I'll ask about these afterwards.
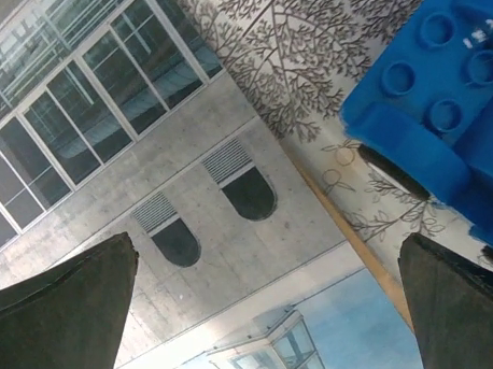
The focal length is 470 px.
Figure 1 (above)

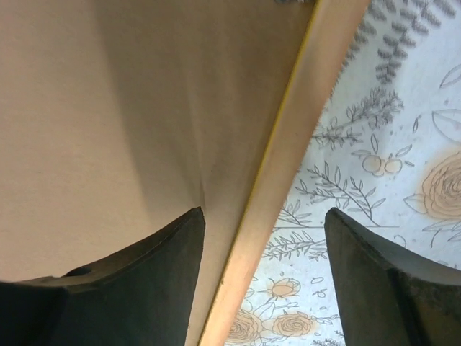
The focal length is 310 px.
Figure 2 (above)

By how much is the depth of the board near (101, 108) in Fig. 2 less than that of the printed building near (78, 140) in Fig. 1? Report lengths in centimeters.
4.4
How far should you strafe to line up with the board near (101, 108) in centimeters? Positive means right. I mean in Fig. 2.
-7.0
